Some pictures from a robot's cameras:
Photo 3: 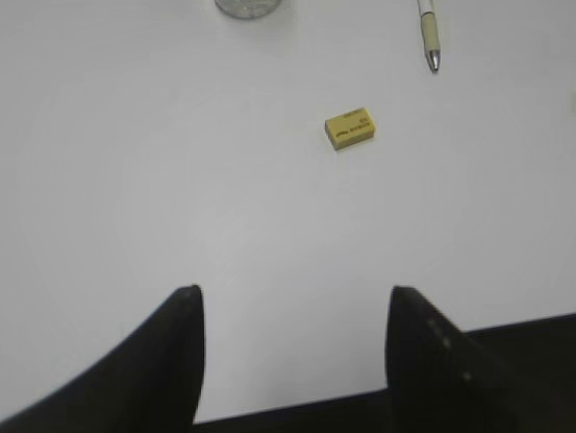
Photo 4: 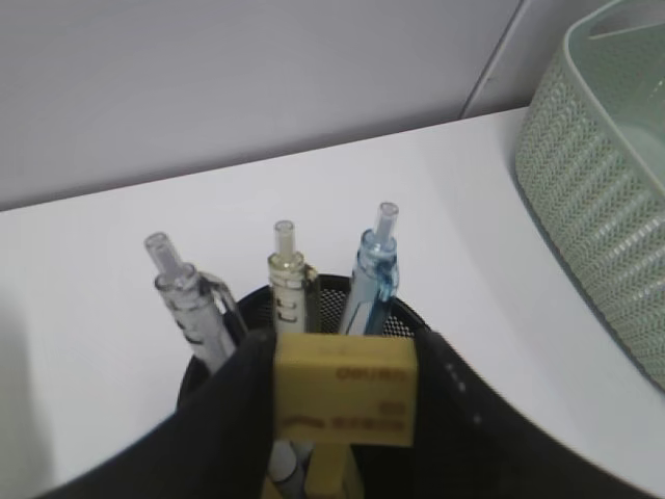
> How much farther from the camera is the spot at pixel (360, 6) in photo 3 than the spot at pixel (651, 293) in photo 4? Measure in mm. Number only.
187
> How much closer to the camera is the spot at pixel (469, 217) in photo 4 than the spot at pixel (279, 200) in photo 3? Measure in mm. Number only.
54
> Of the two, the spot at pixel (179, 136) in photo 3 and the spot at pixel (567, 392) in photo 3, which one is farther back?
spot at pixel (179, 136) in photo 3
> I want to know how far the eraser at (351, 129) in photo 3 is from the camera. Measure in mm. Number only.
368
